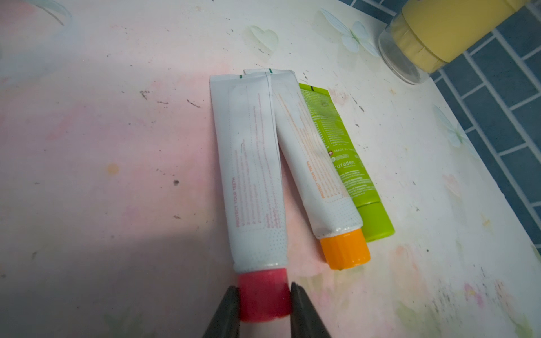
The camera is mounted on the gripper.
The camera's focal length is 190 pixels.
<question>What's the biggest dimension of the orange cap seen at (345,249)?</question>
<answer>about 2.7 centimeters</answer>
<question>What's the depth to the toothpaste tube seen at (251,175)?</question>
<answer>about 11.2 centimeters</answer>
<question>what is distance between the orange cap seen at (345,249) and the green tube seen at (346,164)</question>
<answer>about 6.3 centimeters</answer>
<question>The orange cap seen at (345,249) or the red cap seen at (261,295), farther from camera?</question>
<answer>the orange cap</answer>
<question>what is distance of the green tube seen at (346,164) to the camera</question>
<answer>about 15.1 centimeters</answer>
